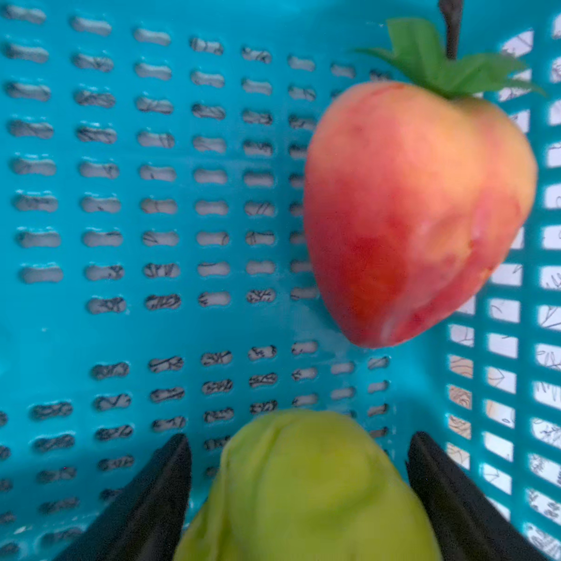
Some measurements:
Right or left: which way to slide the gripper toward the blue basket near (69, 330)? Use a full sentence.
To bring the tool in line with the blue basket near (69, 330), nudge it left.
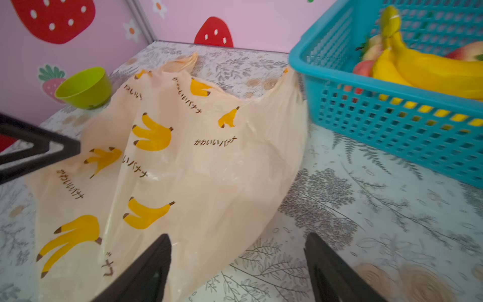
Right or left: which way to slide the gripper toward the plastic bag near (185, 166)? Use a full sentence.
To bring the tool in line with the plastic bag near (185, 166), nudge it left.
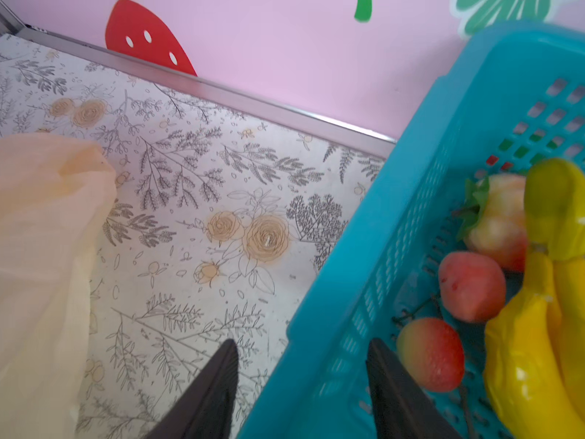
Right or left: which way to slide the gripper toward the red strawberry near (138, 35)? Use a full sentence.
To bring the tool in line with the red strawberry near (138, 35), nudge it left.
